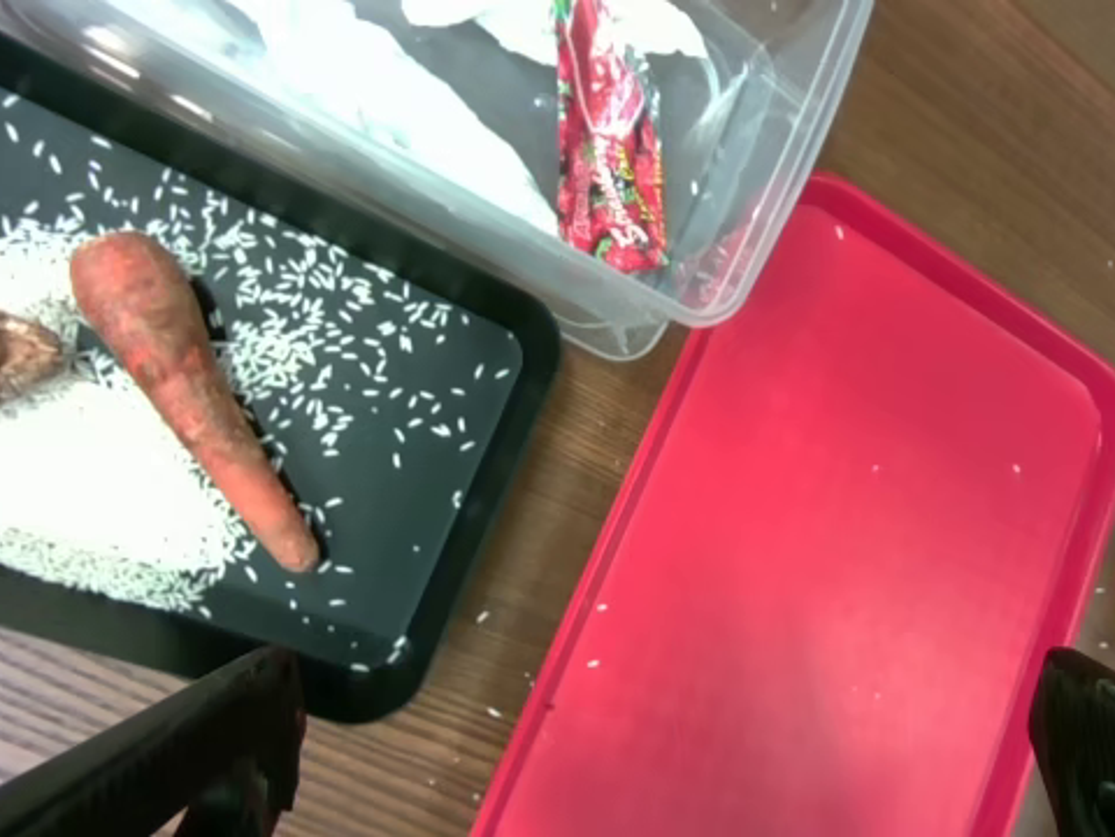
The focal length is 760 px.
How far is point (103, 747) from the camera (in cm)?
6.7
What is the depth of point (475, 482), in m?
0.344
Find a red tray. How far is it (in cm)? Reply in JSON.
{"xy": [835, 584], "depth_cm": 41.2}
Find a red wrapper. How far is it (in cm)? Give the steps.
Position in the image: (612, 210)
Opposite edges: (560, 138), (655, 132)
Apparent size = sqrt((655 - 560)^2 + (138 - 132)^2) = 95 px
True size ≈ 4.6 cm
Distance from the camera = focal length * true size / apparent size = 760 * 4.6 / 95 = 36.8 cm
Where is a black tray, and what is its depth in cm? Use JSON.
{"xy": [163, 640], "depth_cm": 29.3}
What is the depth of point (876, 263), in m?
0.425
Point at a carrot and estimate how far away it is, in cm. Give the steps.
Position in the image: (131, 291)
Opposite edges: (99, 241), (314, 564)
Apparent size = sqrt((314 - 99)^2 + (564 - 241)^2) = 388 px
True size ≈ 14.3 cm
Distance from the camera = focal length * true size / apparent size = 760 * 14.3 / 388 = 28.0 cm
